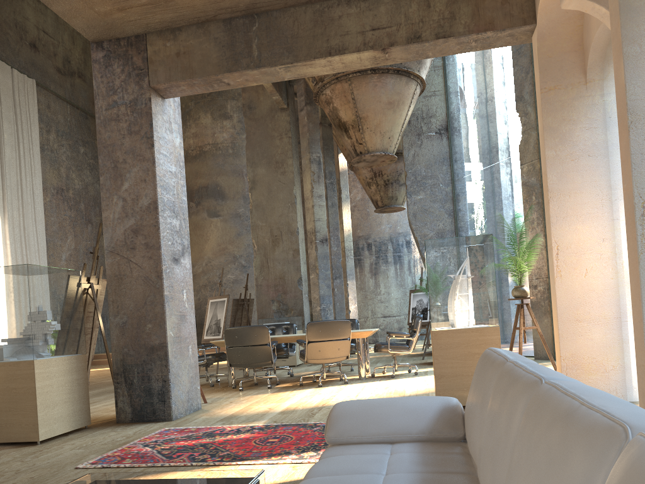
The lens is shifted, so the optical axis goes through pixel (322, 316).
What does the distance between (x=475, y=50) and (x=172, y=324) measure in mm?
3952

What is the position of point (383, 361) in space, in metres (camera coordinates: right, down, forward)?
(1.20, 0.88, 10.97)

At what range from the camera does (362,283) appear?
18607 mm

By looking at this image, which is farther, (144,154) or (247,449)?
(144,154)

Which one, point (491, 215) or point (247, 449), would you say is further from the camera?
point (491, 215)

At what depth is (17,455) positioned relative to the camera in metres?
4.31

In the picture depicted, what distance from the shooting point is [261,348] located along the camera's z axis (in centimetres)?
753

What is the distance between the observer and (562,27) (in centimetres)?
480

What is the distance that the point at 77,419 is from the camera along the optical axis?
5215 millimetres

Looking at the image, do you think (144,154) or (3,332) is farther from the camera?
(3,332)

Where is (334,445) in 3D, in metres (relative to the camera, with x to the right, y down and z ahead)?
(0.05, 0.53, 2.27)

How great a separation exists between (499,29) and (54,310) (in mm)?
44500

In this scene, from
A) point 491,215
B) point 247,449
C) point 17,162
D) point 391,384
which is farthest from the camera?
point 491,215

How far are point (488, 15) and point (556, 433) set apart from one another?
5045 mm

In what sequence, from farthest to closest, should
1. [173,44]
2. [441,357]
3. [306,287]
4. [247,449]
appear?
[306,287]
[173,44]
[441,357]
[247,449]

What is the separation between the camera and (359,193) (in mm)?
18595

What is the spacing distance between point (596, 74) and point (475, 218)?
48.9m

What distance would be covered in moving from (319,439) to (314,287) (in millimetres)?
7543

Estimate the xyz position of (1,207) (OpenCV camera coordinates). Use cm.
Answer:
(-864, -294, 1490)

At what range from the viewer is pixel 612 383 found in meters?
4.78

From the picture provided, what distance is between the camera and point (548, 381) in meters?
1.16

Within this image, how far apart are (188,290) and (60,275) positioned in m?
41.0

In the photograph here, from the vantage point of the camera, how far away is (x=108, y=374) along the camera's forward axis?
12833mm
